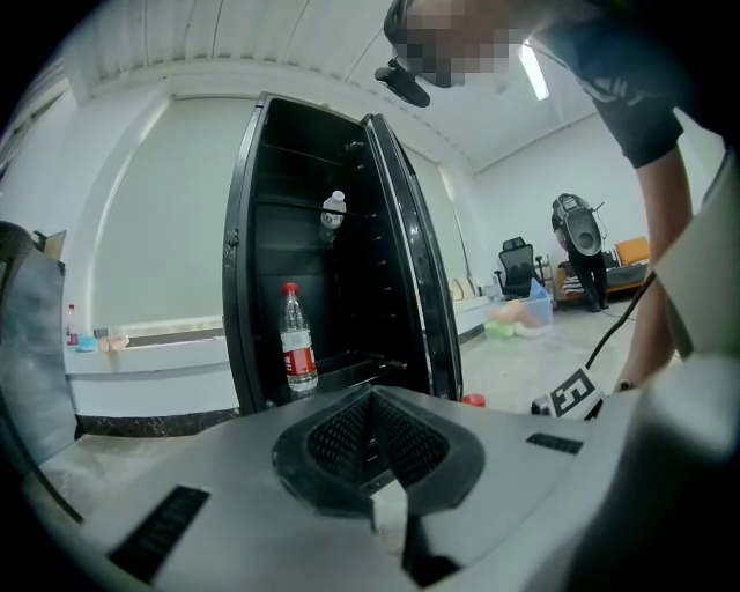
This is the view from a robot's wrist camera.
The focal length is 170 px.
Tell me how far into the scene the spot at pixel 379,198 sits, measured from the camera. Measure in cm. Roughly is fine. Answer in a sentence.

The distance from the camera to the spot at pixel 379,198 is 45 cm.

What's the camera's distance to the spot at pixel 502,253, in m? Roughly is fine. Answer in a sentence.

From the viewpoint of this photo, the spot at pixel 502,253 is 2.34 m away.

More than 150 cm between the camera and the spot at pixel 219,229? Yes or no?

no

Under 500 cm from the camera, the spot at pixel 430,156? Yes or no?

yes

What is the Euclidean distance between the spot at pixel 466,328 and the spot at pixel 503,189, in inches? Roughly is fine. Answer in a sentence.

Between the spot at pixel 466,328 and the spot at pixel 503,189, the distance is 111 in.

